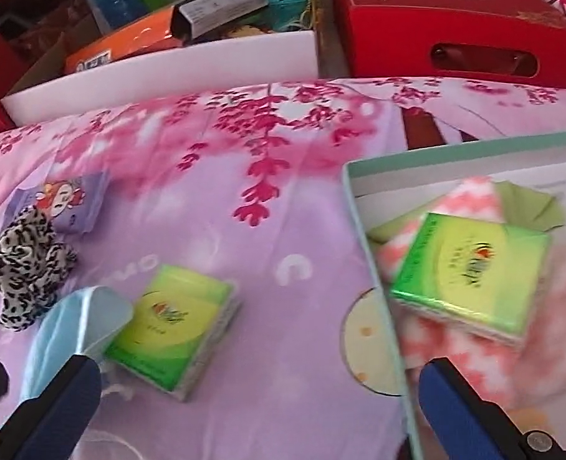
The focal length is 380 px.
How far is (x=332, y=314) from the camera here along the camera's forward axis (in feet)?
0.66

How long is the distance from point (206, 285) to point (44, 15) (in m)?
0.59

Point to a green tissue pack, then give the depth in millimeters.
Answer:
(175, 331), 179 millimeters

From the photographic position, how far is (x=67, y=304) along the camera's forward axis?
0.17m

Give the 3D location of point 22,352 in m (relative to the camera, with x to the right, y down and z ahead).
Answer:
(-0.169, 0.079, 0.199)

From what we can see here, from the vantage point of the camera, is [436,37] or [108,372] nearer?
[108,372]

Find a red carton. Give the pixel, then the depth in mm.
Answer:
[455,25], 364 mm

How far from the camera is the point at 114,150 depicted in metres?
0.32

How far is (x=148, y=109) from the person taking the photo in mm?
356

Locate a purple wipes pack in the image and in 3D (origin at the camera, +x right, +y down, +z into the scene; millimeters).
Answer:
(66, 203), at (-162, -22, 255)

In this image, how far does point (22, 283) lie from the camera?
0.19 meters

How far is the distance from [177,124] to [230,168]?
0.288 feet

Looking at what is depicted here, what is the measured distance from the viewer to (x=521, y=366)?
143 mm

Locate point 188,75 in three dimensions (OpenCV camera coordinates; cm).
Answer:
(-9.7, -16.4, 37.3)

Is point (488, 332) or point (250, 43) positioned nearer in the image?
point (488, 332)

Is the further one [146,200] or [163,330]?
[146,200]

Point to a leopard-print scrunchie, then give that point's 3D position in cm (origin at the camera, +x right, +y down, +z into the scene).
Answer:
(28,265), at (-15.1, 2.0, 19.2)

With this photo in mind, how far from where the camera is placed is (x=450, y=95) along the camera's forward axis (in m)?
0.31

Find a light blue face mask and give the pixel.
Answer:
(75, 331)

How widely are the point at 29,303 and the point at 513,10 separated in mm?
583

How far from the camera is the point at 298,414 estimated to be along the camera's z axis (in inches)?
6.62

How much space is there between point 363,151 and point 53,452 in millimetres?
263

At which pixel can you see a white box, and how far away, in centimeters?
[175, 75], 37.4 centimeters
